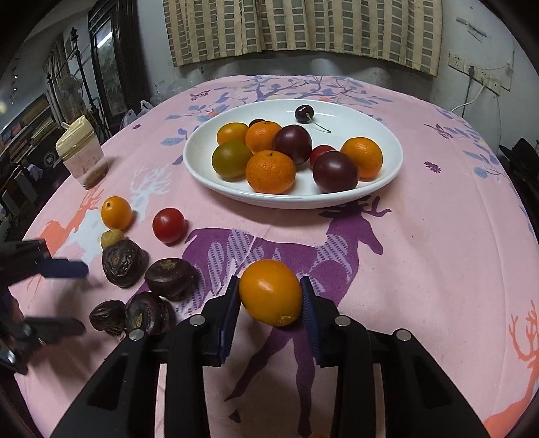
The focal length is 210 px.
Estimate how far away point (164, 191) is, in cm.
21.8
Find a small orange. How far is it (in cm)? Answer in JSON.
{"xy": [268, 288], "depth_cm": 10.1}
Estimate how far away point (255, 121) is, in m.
0.25
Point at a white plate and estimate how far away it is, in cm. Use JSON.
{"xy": [345, 122], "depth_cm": 26.4}
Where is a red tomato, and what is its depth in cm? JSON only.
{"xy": [169, 222], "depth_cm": 15.9}
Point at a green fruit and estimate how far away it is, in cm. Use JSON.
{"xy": [231, 157], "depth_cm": 18.5}
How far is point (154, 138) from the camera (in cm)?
32.7
